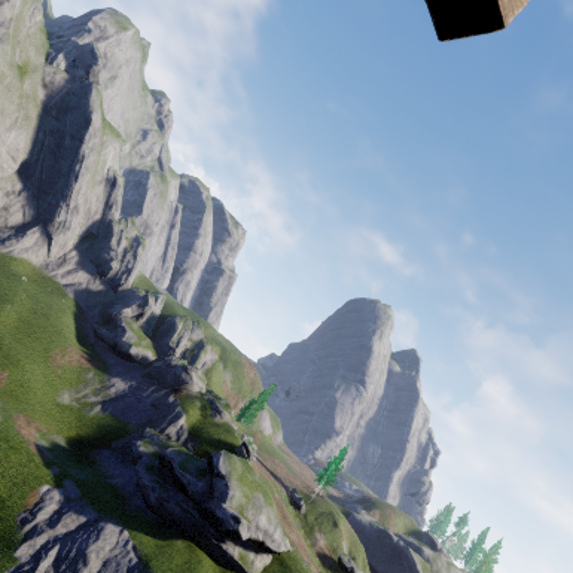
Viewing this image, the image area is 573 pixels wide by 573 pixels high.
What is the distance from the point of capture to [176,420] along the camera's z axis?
60.6 meters

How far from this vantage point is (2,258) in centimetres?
6807

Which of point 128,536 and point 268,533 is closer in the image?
point 128,536

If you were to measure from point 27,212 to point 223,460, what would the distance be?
175 ft

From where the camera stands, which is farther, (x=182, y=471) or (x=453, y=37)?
(x=182, y=471)

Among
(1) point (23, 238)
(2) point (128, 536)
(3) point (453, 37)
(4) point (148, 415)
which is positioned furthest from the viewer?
(1) point (23, 238)

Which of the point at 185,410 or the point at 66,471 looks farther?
the point at 185,410

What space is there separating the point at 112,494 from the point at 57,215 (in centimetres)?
4817

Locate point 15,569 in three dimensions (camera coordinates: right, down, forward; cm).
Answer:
(-1928, 1965, 3571)

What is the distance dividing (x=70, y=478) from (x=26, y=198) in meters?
49.5

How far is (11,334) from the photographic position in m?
58.1

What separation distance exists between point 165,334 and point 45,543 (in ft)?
140

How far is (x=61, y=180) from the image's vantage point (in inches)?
3022

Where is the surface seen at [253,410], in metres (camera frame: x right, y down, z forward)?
(-5.41, 18.75, 77.36)

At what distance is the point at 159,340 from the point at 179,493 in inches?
1376

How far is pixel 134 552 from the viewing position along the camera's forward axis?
40246mm

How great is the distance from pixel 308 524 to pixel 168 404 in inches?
1060

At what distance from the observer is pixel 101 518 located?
137ft

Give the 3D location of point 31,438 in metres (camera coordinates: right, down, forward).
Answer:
(-23.84, 13.77, 45.60)

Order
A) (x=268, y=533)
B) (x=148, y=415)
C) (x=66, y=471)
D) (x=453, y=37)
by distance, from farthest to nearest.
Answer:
(x=148, y=415) → (x=268, y=533) → (x=66, y=471) → (x=453, y=37)

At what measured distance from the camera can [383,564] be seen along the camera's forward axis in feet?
264

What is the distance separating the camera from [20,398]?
167 ft

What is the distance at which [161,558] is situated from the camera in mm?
40933
